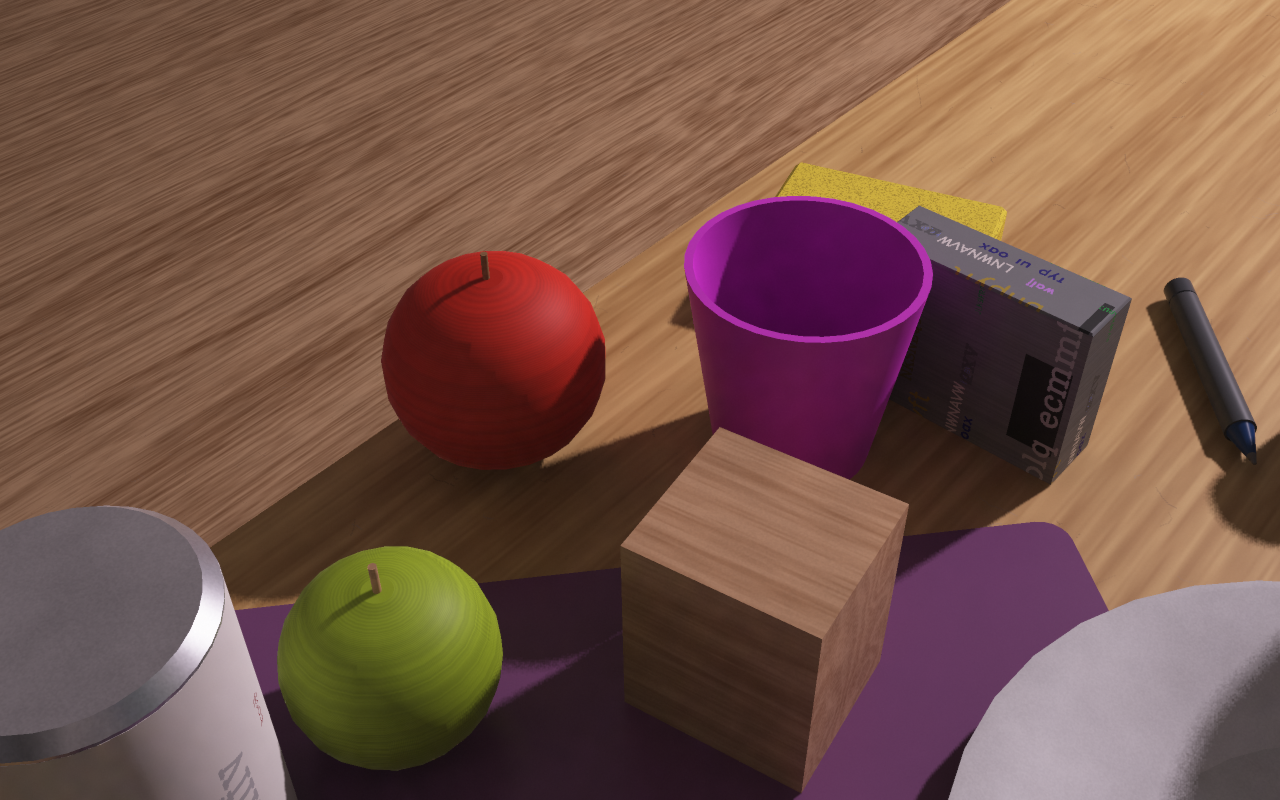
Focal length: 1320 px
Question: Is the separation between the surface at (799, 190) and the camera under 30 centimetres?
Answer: no

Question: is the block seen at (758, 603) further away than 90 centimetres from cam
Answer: no

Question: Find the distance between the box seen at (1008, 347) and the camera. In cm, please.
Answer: 46.4 centimetres

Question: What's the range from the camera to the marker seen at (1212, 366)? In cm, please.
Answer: 51.7 centimetres

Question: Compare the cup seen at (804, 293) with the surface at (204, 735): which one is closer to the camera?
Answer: the surface at (204, 735)

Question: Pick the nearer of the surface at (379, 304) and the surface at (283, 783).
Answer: the surface at (283, 783)

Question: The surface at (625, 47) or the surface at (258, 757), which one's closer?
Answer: the surface at (258, 757)

